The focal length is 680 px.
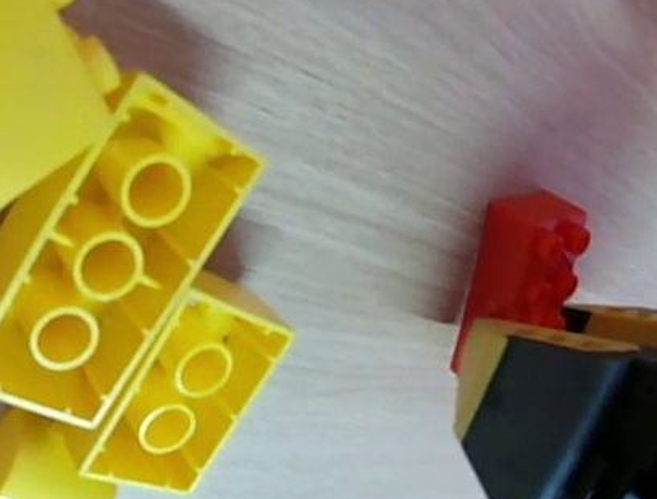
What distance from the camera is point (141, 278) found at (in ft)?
0.402

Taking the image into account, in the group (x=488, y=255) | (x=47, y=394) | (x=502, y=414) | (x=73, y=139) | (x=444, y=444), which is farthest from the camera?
(x=444, y=444)

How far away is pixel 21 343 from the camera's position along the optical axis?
0.378ft

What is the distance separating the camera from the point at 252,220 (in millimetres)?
158

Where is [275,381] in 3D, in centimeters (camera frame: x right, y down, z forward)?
(-1.4, 3.6, 18.5)

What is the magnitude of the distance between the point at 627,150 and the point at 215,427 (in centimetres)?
19.5

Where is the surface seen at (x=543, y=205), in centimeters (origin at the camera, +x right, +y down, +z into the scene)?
(6.9, -1.4, 20.9)

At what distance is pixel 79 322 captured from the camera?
4.66 inches

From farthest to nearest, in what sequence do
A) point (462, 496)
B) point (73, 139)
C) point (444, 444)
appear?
point (462, 496)
point (444, 444)
point (73, 139)

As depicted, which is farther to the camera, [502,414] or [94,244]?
[502,414]

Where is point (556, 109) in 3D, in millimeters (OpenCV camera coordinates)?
(76, -45, 210)

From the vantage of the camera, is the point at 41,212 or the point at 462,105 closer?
the point at 41,212

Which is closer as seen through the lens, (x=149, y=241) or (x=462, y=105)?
(x=149, y=241)

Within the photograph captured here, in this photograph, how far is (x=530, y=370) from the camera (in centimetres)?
17.2

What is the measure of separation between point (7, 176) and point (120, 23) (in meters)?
0.045

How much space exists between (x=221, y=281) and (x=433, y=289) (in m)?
0.082

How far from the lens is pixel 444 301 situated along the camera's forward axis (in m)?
0.215

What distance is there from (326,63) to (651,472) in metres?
0.126

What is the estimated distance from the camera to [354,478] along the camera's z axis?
23.0 centimetres

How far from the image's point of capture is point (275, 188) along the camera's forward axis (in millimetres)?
158

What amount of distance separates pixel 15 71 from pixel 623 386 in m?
0.149

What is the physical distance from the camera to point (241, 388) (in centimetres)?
14.8

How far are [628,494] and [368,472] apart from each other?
0.111 m
